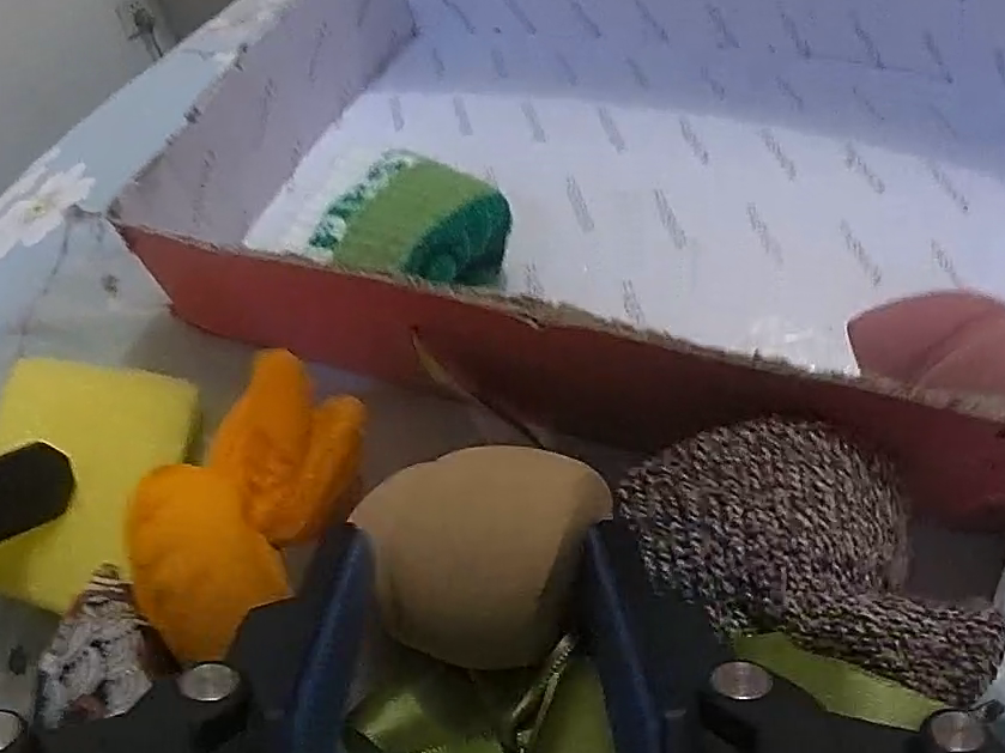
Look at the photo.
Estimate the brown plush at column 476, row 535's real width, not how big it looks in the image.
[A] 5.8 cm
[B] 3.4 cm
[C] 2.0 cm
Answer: [B] 3.4 cm
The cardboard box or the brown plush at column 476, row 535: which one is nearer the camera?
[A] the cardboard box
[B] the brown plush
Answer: [B] the brown plush
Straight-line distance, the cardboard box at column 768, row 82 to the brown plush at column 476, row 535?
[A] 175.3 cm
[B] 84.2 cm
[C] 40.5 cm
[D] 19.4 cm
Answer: [D] 19.4 cm
